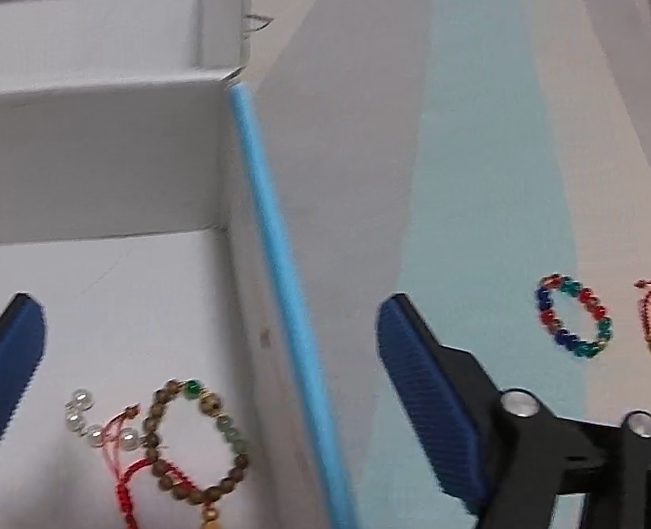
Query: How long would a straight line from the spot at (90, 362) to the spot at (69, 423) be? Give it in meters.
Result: 0.038 m
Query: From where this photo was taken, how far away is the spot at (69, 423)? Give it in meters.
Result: 0.223 m
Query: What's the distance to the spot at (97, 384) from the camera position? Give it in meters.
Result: 0.238 m
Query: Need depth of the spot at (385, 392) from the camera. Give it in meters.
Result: 0.273 m
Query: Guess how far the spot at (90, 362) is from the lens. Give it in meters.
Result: 0.245 m
